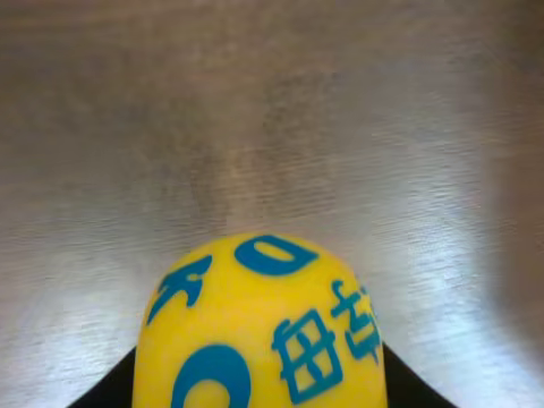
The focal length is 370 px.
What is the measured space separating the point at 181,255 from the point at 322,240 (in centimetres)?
5.7

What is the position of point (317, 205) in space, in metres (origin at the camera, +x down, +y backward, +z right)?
(0.001, -0.143, 0.018)

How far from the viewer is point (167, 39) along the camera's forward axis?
0.393 feet

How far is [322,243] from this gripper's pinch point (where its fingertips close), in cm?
6.1

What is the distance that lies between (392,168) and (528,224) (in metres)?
0.064

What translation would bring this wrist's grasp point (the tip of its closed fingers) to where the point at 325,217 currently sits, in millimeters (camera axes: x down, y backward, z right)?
(-29, -50, 24)

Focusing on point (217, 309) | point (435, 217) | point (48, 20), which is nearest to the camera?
point (217, 309)

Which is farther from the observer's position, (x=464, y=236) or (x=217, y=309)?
(x=464, y=236)

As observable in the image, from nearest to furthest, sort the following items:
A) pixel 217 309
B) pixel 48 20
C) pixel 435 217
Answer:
pixel 217 309 → pixel 48 20 → pixel 435 217

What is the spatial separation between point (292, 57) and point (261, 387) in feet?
0.335

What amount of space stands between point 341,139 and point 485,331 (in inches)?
4.51

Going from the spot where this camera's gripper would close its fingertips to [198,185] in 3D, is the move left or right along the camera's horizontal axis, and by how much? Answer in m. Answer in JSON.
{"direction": "left", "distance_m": 0.025}

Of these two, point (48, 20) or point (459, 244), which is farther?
point (459, 244)

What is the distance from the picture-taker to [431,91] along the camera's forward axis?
13.0cm

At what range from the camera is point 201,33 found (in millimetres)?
120

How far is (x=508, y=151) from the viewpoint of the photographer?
139 millimetres

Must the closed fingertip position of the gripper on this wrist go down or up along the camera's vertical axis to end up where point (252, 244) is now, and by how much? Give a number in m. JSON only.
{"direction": "up", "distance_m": 0.025}

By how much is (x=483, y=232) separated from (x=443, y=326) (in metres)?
0.047

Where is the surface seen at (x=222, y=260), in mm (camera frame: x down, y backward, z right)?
(11, -75, -10)

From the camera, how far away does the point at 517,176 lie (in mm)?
143

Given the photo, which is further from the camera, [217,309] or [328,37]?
[328,37]

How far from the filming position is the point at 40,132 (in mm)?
128

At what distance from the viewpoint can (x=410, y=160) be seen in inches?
5.46

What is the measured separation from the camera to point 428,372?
0.176 meters

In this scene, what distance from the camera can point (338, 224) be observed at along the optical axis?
0.146 metres

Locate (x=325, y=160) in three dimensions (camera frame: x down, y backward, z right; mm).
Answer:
(-16, -137, 20)

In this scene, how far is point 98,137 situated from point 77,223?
36mm
